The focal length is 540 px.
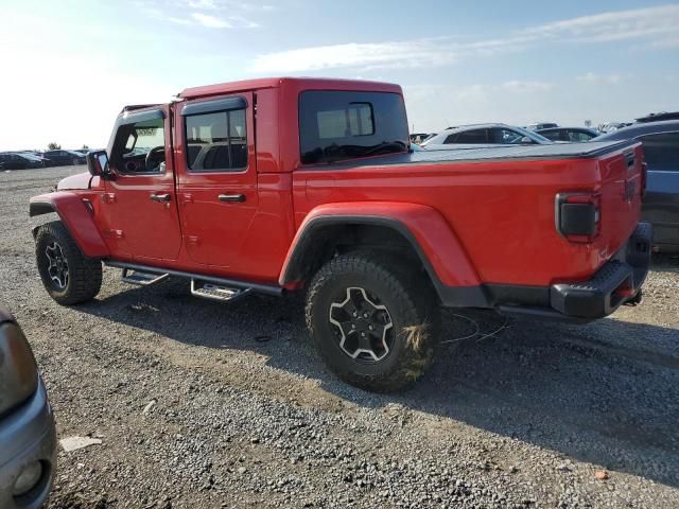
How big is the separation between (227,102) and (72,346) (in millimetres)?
2374

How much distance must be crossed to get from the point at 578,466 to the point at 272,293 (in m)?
2.20

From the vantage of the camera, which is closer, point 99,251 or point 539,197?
point 539,197

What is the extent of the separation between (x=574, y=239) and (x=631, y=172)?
3.46 feet

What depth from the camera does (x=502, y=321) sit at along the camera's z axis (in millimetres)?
4363

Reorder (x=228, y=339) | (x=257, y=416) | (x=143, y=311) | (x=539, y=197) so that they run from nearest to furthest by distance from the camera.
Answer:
(x=539, y=197) < (x=257, y=416) < (x=228, y=339) < (x=143, y=311)

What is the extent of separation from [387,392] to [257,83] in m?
2.28

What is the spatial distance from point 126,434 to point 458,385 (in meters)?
2.05

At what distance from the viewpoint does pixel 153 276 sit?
496 centimetres

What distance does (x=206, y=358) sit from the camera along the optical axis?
13.5ft

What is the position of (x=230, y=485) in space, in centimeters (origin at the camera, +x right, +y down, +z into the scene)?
(-53, 112, 263)

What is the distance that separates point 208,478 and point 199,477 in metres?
0.05

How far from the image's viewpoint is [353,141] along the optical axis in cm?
421

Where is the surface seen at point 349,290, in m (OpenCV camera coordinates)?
(0.06, 0.22, 3.41)

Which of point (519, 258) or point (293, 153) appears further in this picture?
point (293, 153)

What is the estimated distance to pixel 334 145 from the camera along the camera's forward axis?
13.2 ft

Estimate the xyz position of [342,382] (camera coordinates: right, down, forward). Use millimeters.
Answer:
(18, 854, 3637)

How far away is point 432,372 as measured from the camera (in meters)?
3.70

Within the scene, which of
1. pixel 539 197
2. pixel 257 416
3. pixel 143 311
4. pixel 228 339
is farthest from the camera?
pixel 143 311

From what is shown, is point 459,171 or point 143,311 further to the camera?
point 143,311

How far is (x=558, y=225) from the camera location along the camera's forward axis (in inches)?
103

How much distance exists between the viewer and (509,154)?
10.0ft

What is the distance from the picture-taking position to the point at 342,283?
134 inches
